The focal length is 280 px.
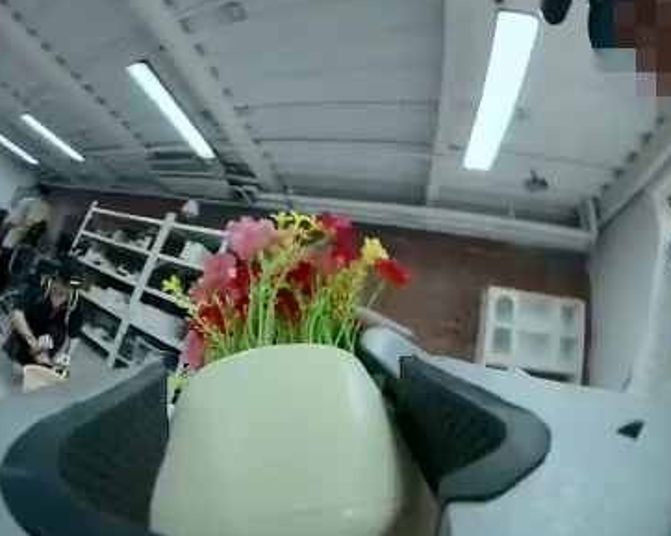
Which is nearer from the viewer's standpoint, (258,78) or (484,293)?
(258,78)

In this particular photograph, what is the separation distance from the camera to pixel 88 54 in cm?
171.1

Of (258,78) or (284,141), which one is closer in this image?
(258,78)

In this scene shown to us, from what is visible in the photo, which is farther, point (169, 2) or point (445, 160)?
point (445, 160)

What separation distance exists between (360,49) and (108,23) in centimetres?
227.2

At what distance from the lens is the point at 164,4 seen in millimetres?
1277

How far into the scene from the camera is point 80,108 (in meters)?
2.555

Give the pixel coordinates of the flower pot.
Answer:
(282, 472)

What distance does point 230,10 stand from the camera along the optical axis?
1.393m

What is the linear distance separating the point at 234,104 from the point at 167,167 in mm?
1770

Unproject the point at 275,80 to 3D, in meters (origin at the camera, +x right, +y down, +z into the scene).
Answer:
(-0.470, -1.595, 2.031)

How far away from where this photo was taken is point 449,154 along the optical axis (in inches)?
98.57

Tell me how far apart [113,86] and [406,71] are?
319.0 cm

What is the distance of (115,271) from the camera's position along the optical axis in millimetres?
3116

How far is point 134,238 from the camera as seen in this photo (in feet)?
11.346

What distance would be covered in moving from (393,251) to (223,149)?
2443 mm

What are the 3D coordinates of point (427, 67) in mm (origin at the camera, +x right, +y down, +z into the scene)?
(711, -1389, 1701)

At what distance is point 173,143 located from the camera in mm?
3186
